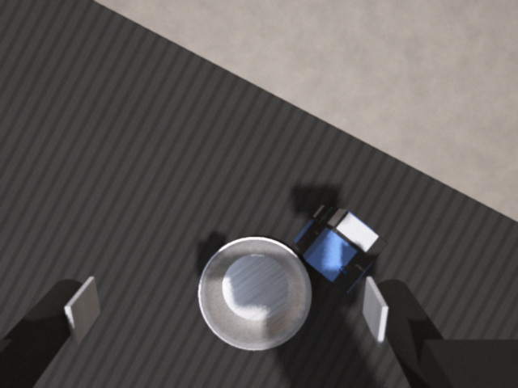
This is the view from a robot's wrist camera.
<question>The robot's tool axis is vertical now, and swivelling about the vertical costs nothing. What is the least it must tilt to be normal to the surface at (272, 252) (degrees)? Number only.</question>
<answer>31</answer>
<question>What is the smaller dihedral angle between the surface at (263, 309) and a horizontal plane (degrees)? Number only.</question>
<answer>0</answer>
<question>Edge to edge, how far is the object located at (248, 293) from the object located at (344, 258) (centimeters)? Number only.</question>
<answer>0.7</answer>
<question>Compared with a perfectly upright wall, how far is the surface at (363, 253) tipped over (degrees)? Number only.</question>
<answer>90</answer>
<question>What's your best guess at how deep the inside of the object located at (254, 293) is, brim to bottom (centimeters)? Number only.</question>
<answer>2.3</answer>
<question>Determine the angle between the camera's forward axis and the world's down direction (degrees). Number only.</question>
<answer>1</answer>
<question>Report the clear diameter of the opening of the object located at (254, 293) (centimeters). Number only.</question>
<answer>10.2</answer>
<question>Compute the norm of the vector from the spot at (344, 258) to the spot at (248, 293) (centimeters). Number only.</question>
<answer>13.9</answer>
